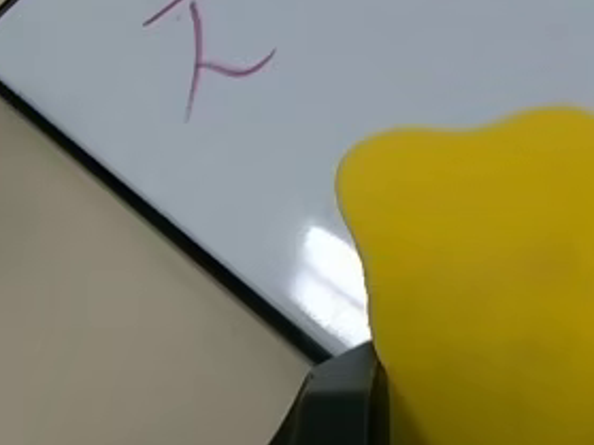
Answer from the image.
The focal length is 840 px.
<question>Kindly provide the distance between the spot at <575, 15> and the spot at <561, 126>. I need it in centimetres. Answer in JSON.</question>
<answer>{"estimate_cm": 16.4}</answer>
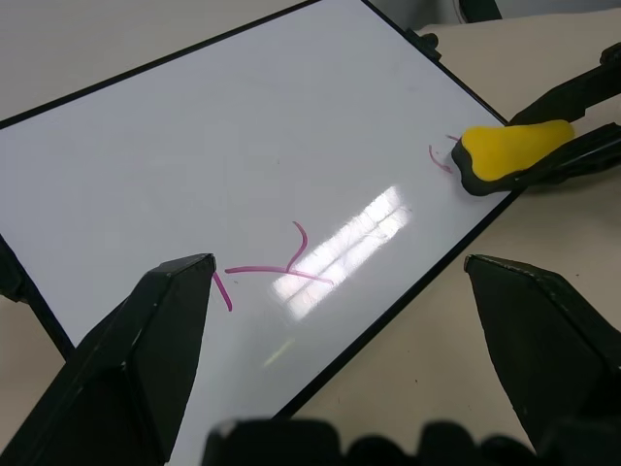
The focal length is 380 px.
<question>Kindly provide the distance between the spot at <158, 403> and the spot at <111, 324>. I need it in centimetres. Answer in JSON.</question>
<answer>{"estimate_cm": 1.6}</answer>
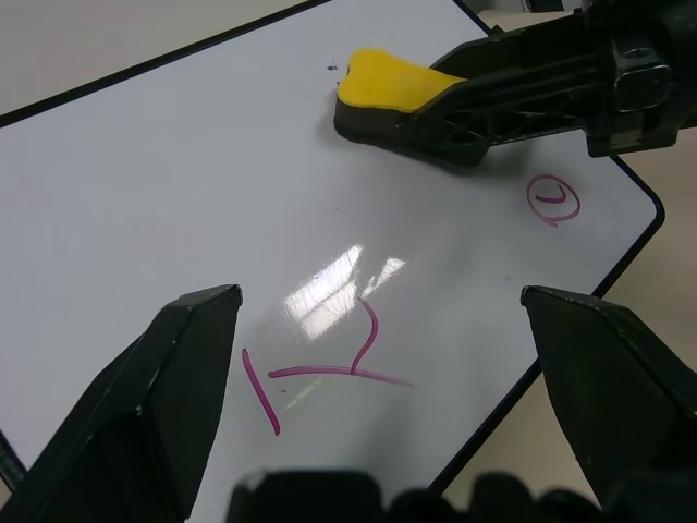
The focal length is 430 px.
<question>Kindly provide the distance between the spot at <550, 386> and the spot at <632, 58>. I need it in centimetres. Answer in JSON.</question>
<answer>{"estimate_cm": 10.5}</answer>
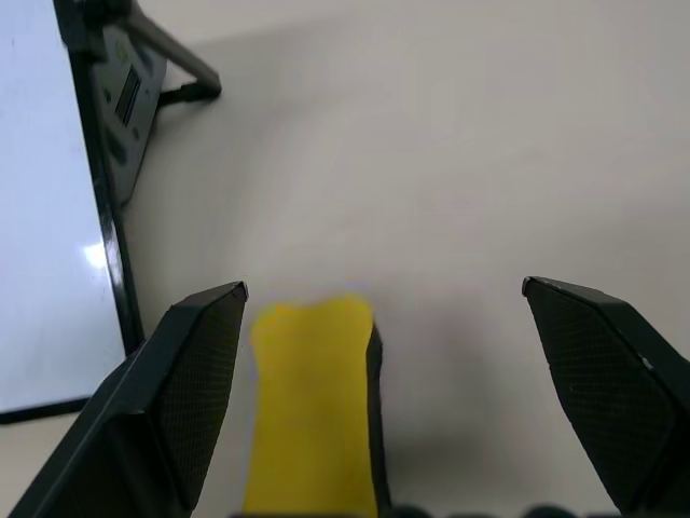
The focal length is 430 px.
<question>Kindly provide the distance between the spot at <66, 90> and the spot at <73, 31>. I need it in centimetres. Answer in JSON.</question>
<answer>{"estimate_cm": 1.8}</answer>
